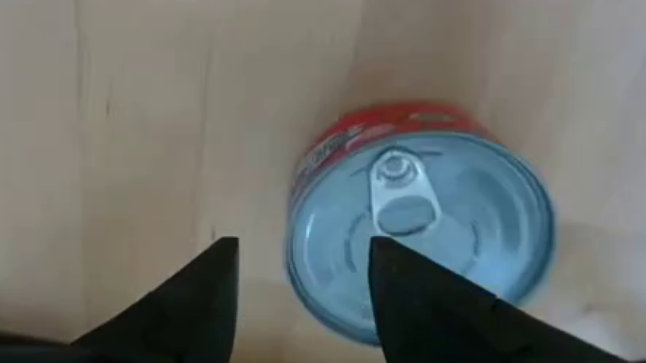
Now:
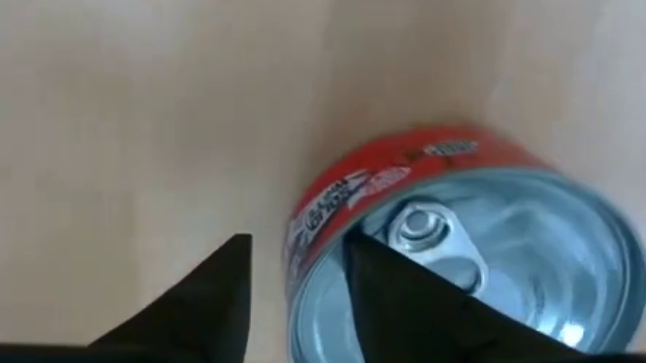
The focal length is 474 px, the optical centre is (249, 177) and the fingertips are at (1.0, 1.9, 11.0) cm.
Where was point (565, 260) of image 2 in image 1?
[497, 208]
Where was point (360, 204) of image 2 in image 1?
[354, 147]
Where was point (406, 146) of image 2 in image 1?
[398, 111]
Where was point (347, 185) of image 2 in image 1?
[348, 133]
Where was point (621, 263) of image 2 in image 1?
[539, 215]
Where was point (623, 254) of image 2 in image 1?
[540, 208]
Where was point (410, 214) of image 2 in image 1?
[389, 158]
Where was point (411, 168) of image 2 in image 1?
[397, 126]
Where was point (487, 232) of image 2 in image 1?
[444, 181]
